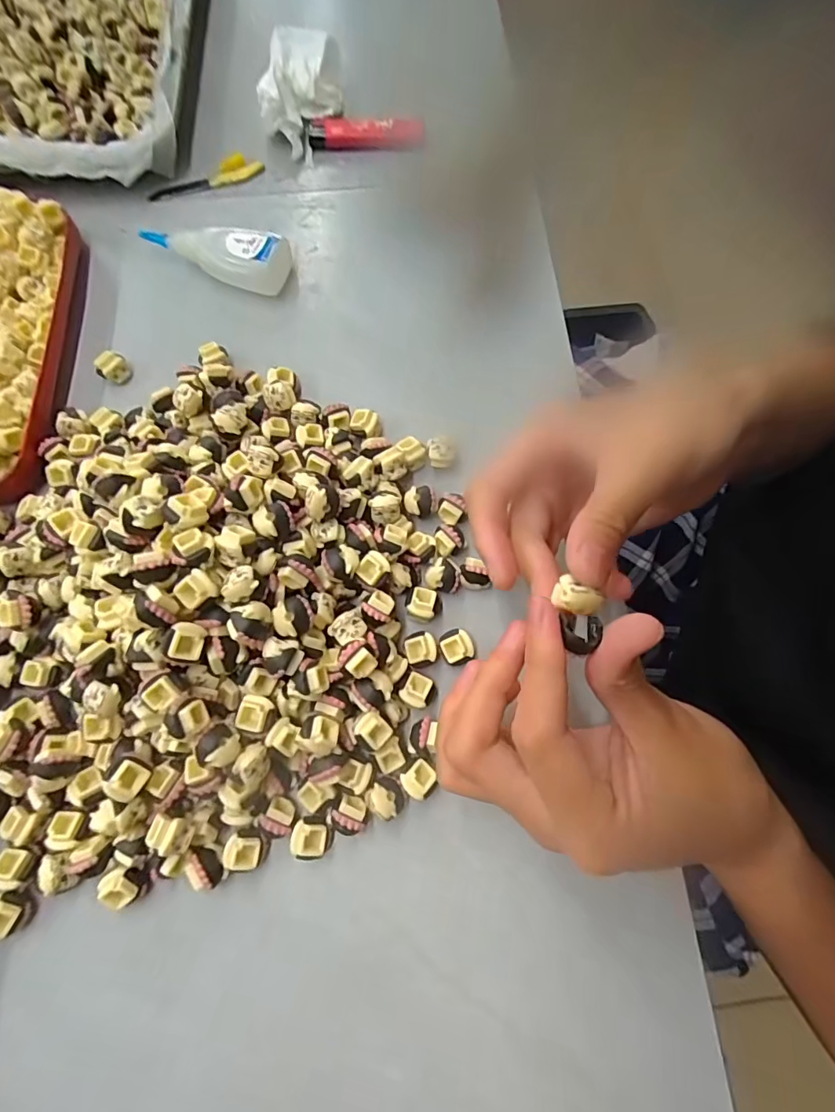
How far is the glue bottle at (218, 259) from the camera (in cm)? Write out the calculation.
Edges: (140, 230), (290, 275)
True size parallel to the image plane ≈ 9.6 cm
Apparent size = sqrt((290 - 140)^2 + (275 - 230)^2) = 157 px
Focal length ≈ 500 px
Depth = focal length * true size / apparent size = 500 * 9.6 / 157 = 30.6 cm
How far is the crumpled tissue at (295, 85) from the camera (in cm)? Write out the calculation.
Edges: (289, 26), (299, 161)
True size parallel to the image plane ≈ 9.4 cm
Apparent size = sqrt((299 - 289)^2 + (161 - 26)^2) = 135 px
Depth = focal length * true size / apparent size = 500 * 9.4 / 135 = 34.8 cm
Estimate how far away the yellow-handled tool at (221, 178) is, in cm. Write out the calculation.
Edges: (149, 201), (245, 156)
True size parallel to the image plane ≈ 7.1 cm
Apparent size = sqrt((245 - 149)^2 + (201 - 156)^2) = 106 px
Depth = focal length * true size / apparent size = 500 * 7.1 / 106 = 33.5 cm
